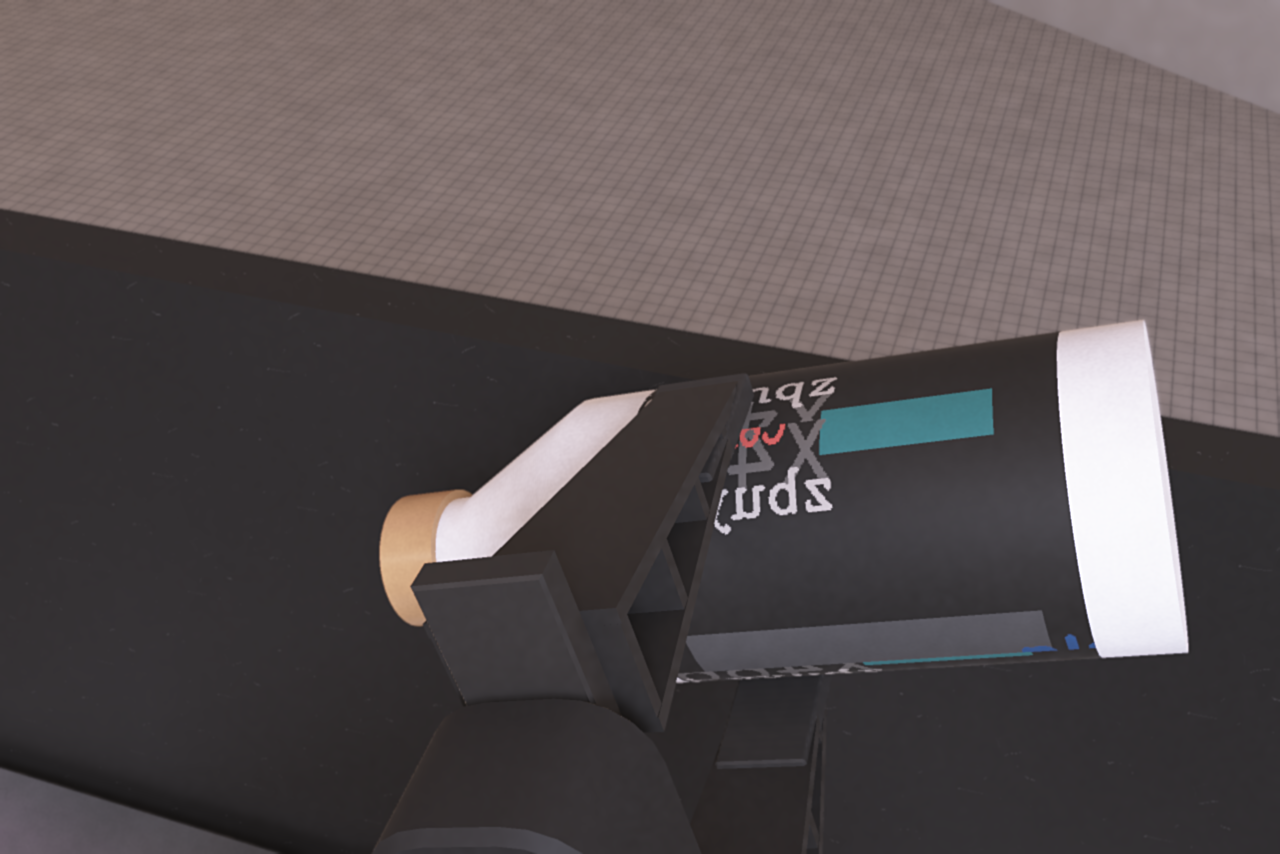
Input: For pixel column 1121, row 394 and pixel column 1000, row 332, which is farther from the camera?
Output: pixel column 1000, row 332
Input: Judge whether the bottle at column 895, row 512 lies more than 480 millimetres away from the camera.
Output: no
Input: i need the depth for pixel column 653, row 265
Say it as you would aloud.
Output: two thousand four hundred thirty-nine millimetres
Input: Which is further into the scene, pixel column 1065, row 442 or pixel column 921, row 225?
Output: pixel column 921, row 225
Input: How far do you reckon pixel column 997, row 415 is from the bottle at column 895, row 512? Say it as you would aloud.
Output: twenty-five millimetres
